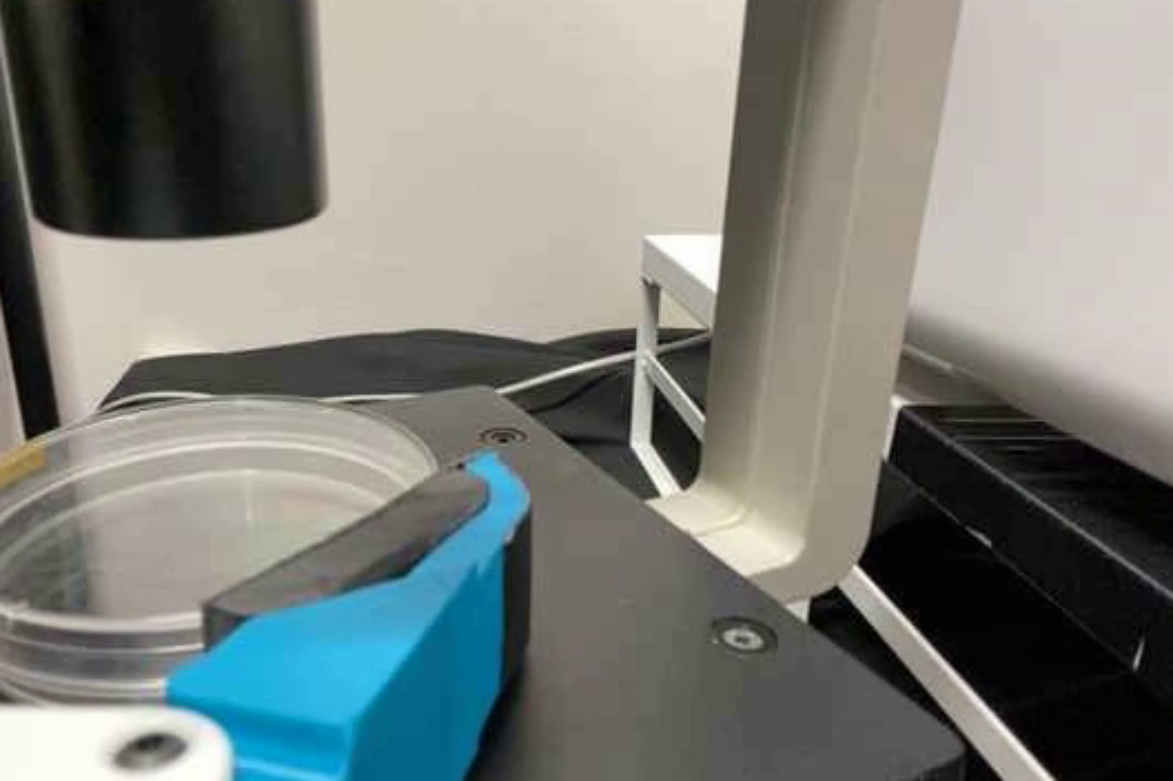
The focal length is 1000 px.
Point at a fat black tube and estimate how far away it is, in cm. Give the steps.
Location: (160, 63)
Edge pixels: (8, 56), (314, 36)
Apparent span = sqrt((314 - 8)^2 + (56 - 36)^2) = 307 px
Actual span: about 4.3 cm
Depth = focal length * actual span / apparent span = 1000 * 4.3 / 307 = 14.0 cm
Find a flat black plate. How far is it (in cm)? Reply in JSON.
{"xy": [672, 731], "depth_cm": 16.8}
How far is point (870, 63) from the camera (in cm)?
18.3
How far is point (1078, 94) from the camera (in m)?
0.27
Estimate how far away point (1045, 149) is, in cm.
28.6
